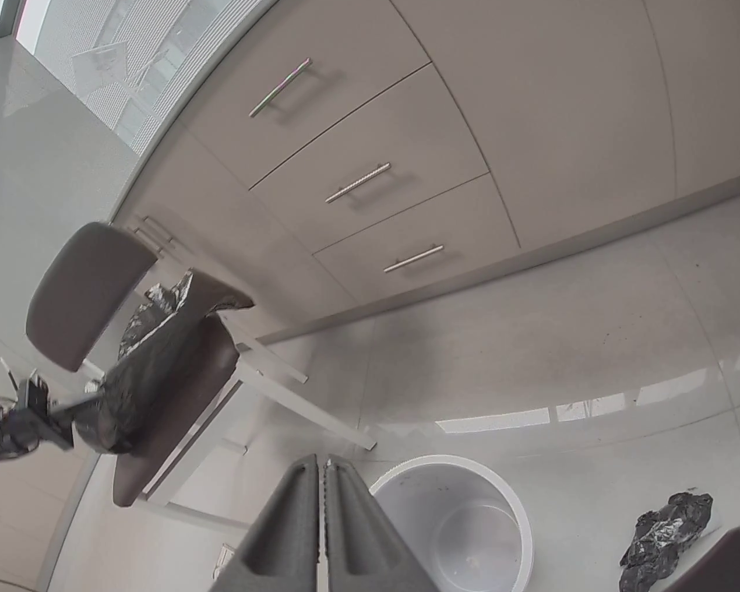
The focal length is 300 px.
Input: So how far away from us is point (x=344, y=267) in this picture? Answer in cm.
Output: Roughly 76.8 centimeters from the viewpoint.
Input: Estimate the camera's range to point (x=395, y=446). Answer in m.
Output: Depth: 0.661 meters.
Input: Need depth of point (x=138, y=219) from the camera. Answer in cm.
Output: Maybe 70.1 centimeters.
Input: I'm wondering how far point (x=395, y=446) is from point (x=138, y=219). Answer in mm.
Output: The distance is about 931 millimeters.
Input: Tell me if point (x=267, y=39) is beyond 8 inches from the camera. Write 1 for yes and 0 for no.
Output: 1
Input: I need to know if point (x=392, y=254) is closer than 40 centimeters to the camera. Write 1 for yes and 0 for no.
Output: 0
